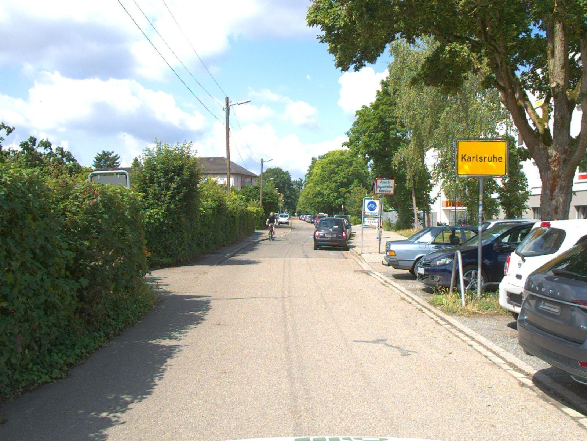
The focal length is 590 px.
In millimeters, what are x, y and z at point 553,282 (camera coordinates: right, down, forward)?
(2175, 492, 4899)

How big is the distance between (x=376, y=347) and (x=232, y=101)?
2624cm

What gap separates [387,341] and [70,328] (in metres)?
3.77

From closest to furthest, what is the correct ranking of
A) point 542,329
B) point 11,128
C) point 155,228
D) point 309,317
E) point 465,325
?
1. point 542,329
2. point 465,325
3. point 309,317
4. point 11,128
5. point 155,228

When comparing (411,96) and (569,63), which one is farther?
(411,96)

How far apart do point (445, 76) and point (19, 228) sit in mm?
11965

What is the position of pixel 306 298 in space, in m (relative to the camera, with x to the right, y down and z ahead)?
(0.26, 1.44, 11.42)

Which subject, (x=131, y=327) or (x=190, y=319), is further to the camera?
(x=190, y=319)

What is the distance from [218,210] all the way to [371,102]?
32.9m

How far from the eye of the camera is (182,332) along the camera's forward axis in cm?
795

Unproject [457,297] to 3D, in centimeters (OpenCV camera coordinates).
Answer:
(304, 135, 1090)

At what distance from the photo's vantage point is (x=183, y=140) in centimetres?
1791

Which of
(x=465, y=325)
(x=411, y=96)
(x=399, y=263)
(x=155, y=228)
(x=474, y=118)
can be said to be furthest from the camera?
(x=411, y=96)

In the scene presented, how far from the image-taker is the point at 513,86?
427 inches

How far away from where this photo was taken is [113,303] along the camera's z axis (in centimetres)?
789

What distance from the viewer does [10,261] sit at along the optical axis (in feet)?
16.2

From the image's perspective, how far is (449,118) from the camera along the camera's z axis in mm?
23774

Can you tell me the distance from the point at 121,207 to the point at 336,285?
6.99 m

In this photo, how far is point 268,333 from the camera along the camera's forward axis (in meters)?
7.89

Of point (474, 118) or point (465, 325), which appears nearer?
point (465, 325)

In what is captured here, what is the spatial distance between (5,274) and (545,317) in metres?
4.48

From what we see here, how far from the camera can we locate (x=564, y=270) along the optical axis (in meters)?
4.85

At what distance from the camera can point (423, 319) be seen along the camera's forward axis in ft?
30.3
